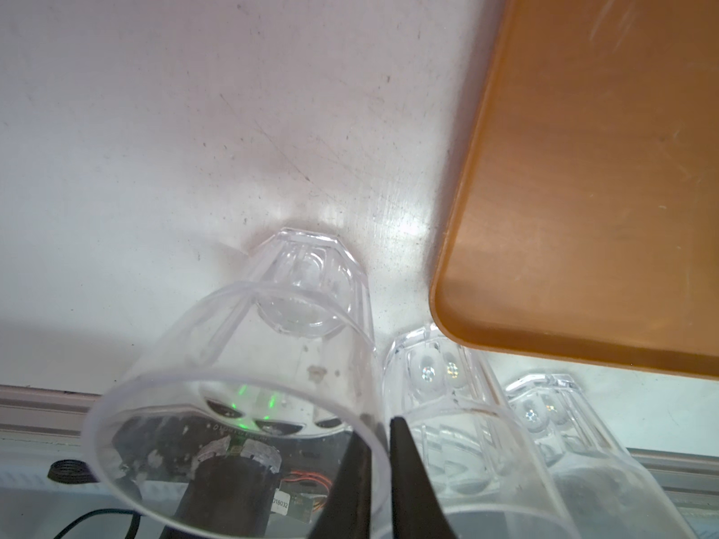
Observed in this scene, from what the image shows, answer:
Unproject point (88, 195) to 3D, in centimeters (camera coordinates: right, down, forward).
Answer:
(-12.4, -3.2, 14.7)

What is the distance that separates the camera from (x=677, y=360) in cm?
16.8

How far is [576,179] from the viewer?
123 millimetres

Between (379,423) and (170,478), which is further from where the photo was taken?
(170,478)

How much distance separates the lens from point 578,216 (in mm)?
131

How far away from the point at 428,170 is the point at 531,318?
3.90 inches

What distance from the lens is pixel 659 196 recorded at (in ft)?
0.406

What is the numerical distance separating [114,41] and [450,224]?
5.63 inches

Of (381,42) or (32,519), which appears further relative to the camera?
(32,519)

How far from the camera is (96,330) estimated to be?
191 millimetres

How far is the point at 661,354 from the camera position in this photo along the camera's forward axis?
6.61 inches

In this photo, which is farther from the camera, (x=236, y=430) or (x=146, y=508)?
(x=146, y=508)

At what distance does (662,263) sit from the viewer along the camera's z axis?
0.140m

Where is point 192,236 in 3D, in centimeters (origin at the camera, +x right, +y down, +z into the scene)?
(-8.1, -1.5, 15.4)

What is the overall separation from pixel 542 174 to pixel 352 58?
0.089 meters

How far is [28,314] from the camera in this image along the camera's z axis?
0.188m

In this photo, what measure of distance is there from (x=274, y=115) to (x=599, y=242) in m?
0.156
